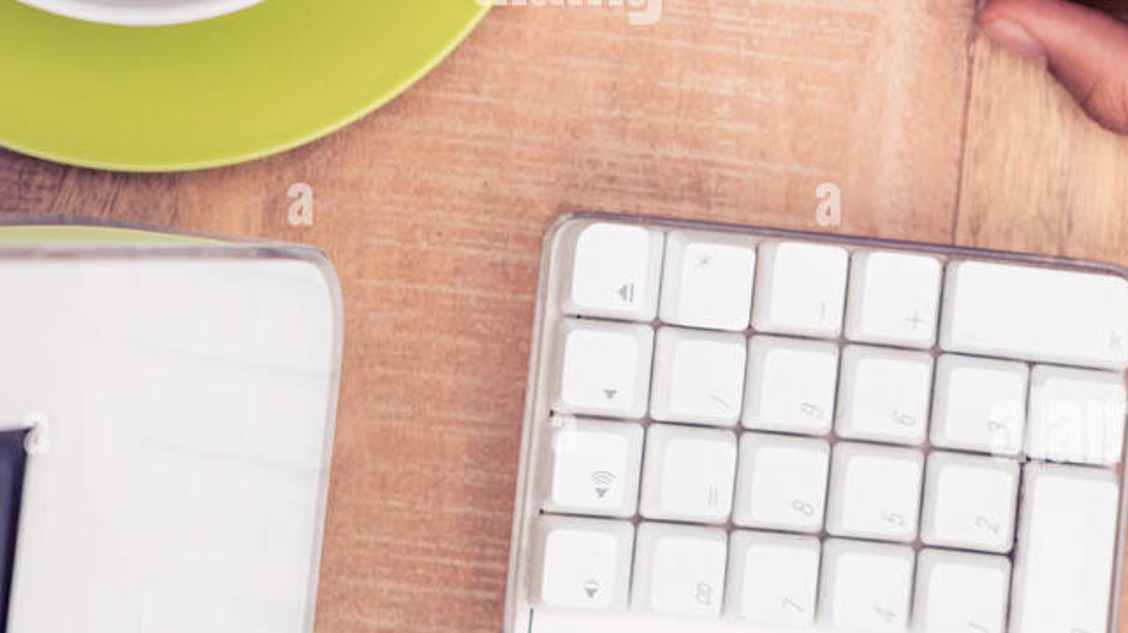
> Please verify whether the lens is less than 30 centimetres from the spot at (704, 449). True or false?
False
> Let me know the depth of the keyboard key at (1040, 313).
38.9 centimetres, roughly.
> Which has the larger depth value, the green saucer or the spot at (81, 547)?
The green saucer lies farther out.
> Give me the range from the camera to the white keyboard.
Somewhere near 38.6 centimetres.
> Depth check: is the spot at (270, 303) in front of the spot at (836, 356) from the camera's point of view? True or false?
True
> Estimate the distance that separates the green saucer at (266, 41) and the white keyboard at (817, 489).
13.6 centimetres or so.
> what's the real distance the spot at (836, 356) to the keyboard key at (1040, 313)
Best guess: 4.0 centimetres.
